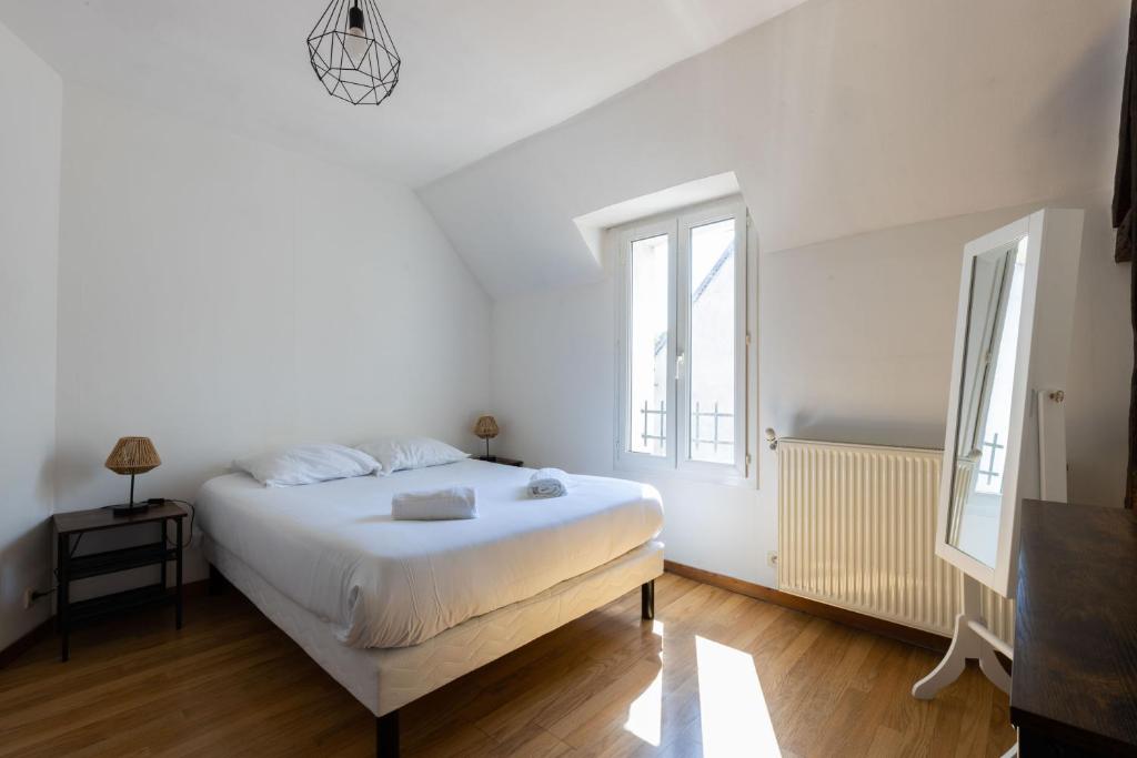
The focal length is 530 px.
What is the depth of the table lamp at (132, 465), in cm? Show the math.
Opposite edges: (132, 436), (132, 514)
Real span ~ 36.8 cm
Span in pixels = 514 - 436 = 78 px
Depth = focal length * real span / span in pixels = 530 * 36.8 / 78 = 250.1 cm
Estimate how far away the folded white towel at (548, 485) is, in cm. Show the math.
Opposite edges: (527, 483), (568, 483)
Real span ~ 18.9 cm
Span in pixels = 568 - 527 = 41 px
Depth = focal length * real span / span in pixels = 530 * 18.9 / 41 = 244.3 cm
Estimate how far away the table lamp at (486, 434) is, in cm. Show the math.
Opposite edges: (476, 420), (491, 457)
Real span ~ 31.4 cm
Span in pixels = sqrt((491 - 476)**2 + (457 - 420)**2) = 40 px
Depth = focal length * real span / span in pixels = 530 * 31.4 / 40 = 416.1 cm
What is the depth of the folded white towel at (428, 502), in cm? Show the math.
Opposite edges: (391, 507), (476, 502)
Real span ~ 33.4 cm
Span in pixels = sqrt((476 - 391)**2 + (507 - 502)**2) = 85 px
Depth = focal length * real span / span in pixels = 530 * 33.4 / 85 = 208.3 cm
